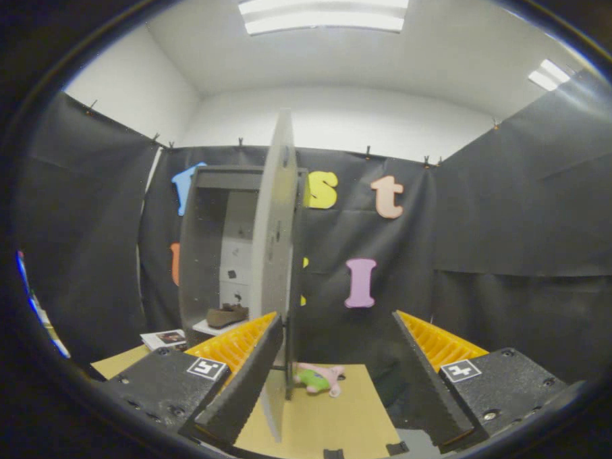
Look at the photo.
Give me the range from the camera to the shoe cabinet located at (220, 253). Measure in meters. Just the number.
0.938
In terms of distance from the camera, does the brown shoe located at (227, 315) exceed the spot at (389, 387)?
No.
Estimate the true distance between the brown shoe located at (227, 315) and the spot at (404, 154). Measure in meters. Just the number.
1.491
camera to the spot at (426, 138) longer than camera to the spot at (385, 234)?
Yes.
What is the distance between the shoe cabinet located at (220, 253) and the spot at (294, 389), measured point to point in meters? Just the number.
0.734
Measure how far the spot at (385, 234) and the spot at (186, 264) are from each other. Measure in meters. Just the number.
0.971
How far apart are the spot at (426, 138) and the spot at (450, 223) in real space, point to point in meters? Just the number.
0.983
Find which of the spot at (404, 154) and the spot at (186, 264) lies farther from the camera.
spot at (404, 154)
